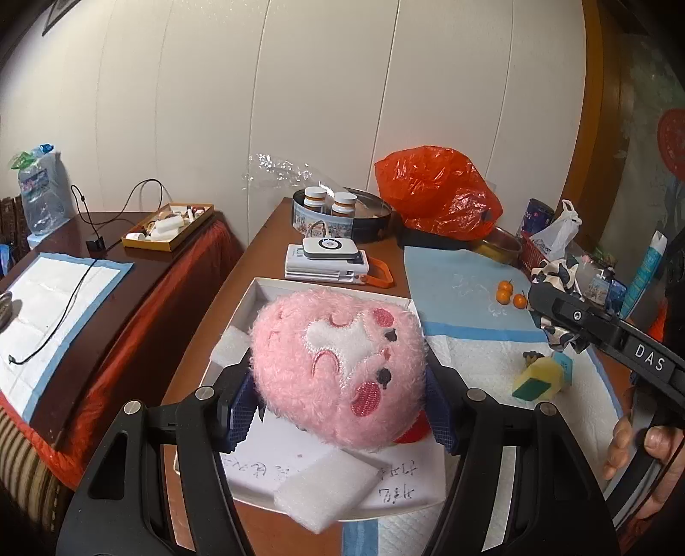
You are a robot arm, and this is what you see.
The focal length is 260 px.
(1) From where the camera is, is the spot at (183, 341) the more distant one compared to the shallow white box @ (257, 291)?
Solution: Yes.
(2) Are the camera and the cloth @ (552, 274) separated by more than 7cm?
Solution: Yes.
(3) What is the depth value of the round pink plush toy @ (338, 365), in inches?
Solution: The depth is 3.1in.
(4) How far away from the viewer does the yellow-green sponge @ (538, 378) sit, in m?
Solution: Looks like 0.263m.
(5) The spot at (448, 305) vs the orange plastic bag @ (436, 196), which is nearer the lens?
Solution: The spot at (448, 305) is in front.
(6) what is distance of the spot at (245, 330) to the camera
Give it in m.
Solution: 0.351m from the camera.
